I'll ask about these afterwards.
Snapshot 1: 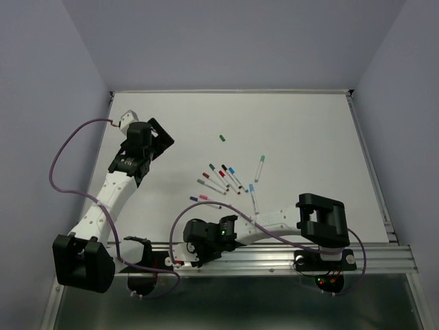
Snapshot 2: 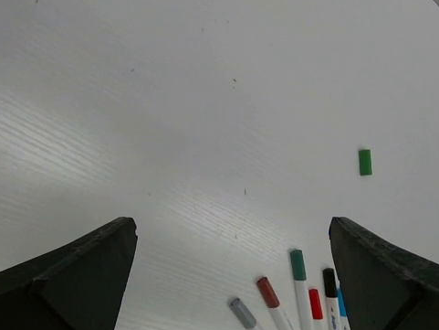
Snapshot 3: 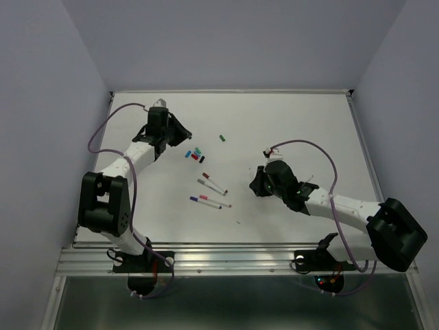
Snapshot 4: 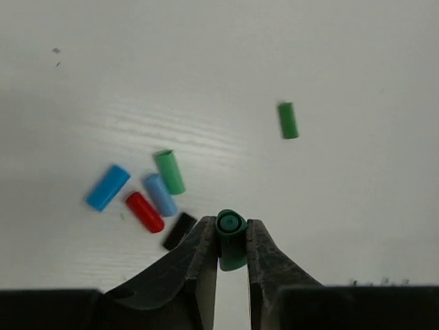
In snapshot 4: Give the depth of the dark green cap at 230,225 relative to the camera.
13.1 centimeters.
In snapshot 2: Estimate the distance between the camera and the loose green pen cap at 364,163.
40.0 centimeters.
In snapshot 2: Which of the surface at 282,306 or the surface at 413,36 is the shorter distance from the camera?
The surface at 282,306.
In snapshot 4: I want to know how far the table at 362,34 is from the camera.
35.6 centimeters.
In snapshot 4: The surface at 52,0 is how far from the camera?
20.8 centimeters.
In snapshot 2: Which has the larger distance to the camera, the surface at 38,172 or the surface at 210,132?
The surface at 210,132.
